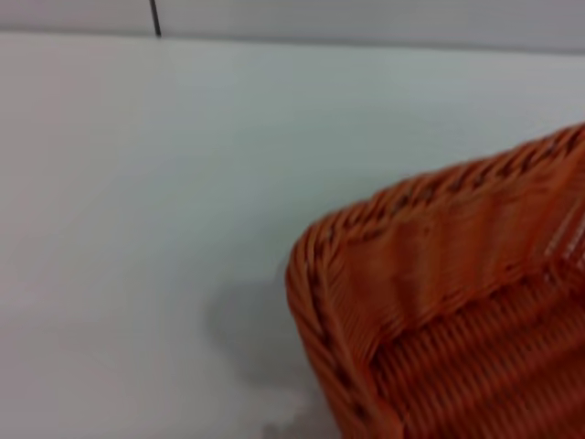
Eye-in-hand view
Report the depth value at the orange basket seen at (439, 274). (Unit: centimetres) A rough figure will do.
Depth: 29 cm.
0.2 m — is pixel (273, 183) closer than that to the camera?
no
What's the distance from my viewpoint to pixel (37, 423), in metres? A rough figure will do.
Around 0.27 m.
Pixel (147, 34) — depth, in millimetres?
Around 412 mm.
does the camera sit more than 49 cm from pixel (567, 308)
no
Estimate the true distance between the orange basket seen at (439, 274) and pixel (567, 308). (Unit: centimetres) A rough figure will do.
About 8 cm.
